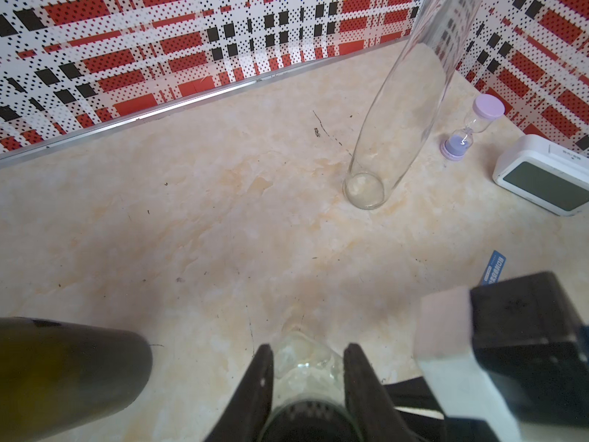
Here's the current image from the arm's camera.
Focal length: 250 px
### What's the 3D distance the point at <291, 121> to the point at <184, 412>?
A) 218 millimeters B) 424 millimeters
B)

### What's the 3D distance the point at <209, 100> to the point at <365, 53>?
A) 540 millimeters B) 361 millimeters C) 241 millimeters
B)

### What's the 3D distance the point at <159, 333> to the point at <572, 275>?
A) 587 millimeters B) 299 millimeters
A)

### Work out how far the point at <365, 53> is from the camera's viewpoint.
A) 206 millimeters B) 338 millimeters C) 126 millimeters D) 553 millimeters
D)

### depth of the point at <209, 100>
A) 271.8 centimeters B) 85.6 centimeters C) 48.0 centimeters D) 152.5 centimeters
C)

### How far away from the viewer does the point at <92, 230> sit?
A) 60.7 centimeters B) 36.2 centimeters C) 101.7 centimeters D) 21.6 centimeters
B)

